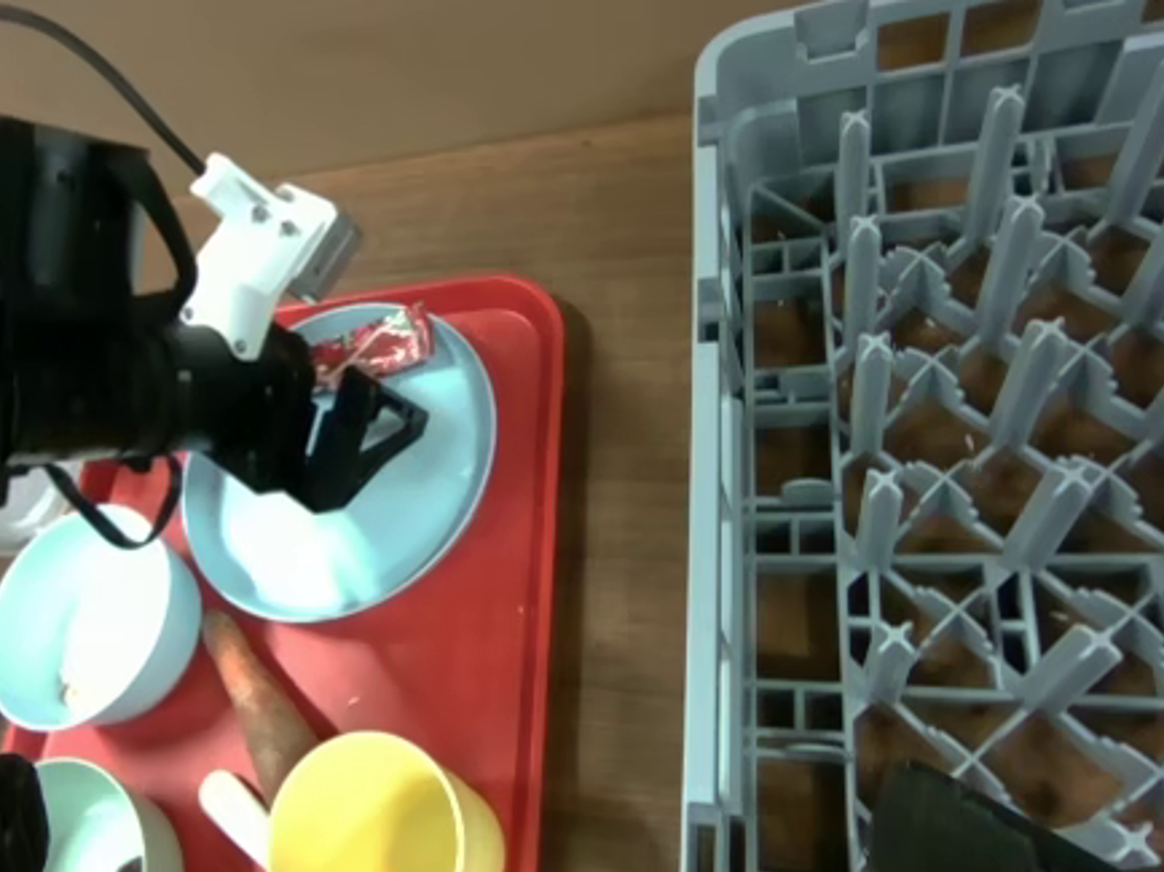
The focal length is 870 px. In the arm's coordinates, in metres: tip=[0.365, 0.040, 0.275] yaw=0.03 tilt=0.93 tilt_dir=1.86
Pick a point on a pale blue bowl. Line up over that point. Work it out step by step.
Pale blue bowl: at (95, 607)
Going straight down, the gripper lands at: (667, 868)
Gap right in the picture ≈ -0.308 m
Gap up in the picture ≈ 0.136 m
Picture right, in the arm's axes = (cos(yaw), sin(yaw)) = (cos(0.03), sin(0.03)) = (1.000, 0.030)
Picture up, in the arm's axes = (-sin(yaw), cos(yaw)) = (-0.030, 1.000)
Move = gap right * picture right + gap up * picture up = -0.308 * (1.000, 0.030) + 0.136 * (-0.030, 1.000) = (-0.312, 0.127) m
New position = tip + move = (0.365, 0.040) + (-0.312, 0.127) = (0.053, 0.167) m
Length of the move = sqrt((-0.312)^2 + 0.127^2) = 0.337 m
Lined up before the move (within 0.02 m)? 0.337 >= 0.02, so no
